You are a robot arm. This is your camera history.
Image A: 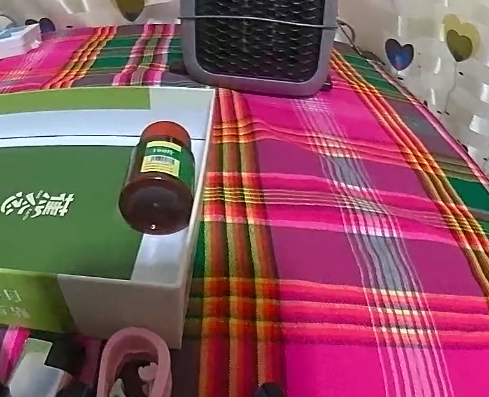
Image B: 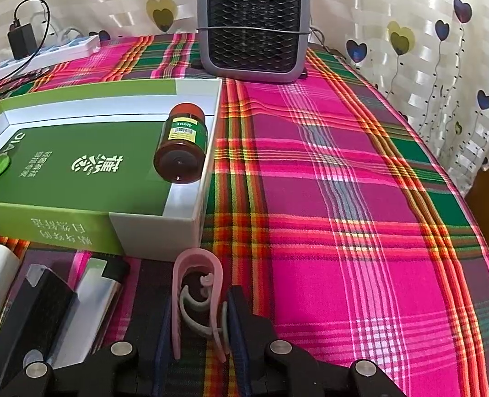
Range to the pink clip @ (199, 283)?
approximately 12.5cm
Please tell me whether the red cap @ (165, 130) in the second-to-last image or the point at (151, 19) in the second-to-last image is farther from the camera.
the point at (151, 19) in the second-to-last image
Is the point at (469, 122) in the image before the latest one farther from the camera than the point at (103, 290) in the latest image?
yes
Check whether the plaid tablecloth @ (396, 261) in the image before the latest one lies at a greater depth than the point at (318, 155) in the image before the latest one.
no
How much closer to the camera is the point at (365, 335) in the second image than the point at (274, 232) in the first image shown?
6.4cm
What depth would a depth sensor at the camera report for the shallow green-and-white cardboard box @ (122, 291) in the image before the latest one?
approximately 10.9cm
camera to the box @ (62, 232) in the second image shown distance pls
approximately 12.1cm
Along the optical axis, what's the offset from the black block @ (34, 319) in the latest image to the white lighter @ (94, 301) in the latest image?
approximately 2.4cm
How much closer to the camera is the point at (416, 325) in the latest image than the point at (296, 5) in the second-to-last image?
14.3cm
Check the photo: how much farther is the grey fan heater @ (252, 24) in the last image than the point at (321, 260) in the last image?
approximately 10.3cm
